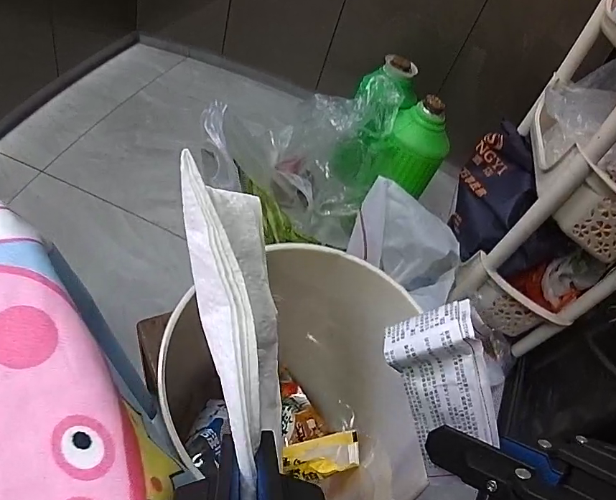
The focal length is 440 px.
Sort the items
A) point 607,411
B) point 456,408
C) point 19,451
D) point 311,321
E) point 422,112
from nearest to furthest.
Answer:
point 19,451 < point 456,408 < point 311,321 < point 607,411 < point 422,112

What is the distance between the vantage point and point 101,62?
1.177 meters

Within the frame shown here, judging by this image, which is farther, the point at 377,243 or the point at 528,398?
the point at 528,398

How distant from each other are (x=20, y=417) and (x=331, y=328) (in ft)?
0.958

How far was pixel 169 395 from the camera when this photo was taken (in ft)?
0.847

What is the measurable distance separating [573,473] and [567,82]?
0.833 m

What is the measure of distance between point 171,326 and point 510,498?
0.668 feet

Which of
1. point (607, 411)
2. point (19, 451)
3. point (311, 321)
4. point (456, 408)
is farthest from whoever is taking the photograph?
point (607, 411)

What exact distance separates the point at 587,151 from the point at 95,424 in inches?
25.70

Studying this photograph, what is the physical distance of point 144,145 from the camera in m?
1.008

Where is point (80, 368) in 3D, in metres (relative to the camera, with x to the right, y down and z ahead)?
(-0.081, 0.040, 0.138)

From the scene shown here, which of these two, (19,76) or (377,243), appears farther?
(19,76)

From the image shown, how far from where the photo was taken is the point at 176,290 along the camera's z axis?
0.803m

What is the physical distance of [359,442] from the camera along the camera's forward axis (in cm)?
38.3

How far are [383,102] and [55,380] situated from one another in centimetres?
75.9

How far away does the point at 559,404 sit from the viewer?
731 millimetres

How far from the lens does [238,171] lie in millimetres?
799

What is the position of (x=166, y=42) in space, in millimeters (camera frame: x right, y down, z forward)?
(-420, -693, 1271)

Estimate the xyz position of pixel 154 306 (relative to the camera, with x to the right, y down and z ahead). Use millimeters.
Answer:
(-280, 99, 771)

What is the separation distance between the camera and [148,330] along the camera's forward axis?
509 millimetres

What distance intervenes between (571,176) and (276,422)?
2.023 feet

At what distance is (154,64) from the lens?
4.055 feet

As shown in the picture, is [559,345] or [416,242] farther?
[559,345]
